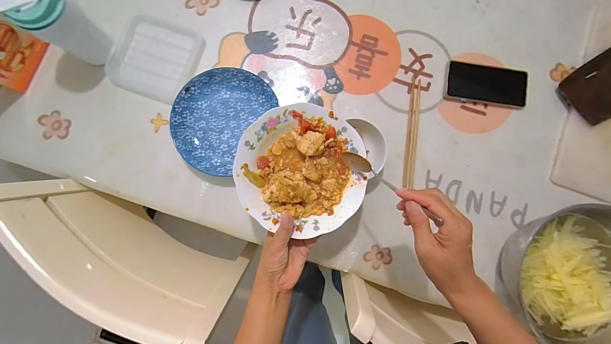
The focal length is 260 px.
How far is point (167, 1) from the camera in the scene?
53.2 centimetres

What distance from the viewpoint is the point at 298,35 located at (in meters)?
0.533

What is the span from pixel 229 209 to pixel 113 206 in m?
0.270

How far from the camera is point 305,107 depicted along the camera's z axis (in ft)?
1.305

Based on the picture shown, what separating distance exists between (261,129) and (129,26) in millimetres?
383

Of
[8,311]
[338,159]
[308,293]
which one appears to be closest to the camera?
[338,159]

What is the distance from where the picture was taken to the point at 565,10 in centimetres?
52.4

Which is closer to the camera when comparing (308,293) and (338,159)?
(338,159)

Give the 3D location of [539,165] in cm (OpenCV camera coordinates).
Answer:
(46.4, -1.3, 52.0)

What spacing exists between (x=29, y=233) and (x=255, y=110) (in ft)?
1.336

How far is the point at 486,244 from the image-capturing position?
506mm

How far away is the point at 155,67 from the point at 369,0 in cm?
45.4

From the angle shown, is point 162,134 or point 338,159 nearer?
point 338,159

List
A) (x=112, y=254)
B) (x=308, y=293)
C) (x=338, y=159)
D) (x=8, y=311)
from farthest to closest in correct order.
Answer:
(x=308, y=293), (x=8, y=311), (x=112, y=254), (x=338, y=159)

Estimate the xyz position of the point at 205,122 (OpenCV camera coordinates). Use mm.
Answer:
(-195, -97, 512)

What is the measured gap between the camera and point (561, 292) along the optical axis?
443 mm

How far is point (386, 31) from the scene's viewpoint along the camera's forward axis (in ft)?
1.742

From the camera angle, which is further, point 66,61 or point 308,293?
point 308,293

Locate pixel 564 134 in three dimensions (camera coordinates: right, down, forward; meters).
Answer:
(0.504, -0.074, 0.511)

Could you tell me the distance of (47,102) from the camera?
0.515 metres

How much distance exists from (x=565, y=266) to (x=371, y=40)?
54.1cm

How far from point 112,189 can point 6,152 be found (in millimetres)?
228

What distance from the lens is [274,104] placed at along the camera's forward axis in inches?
19.40
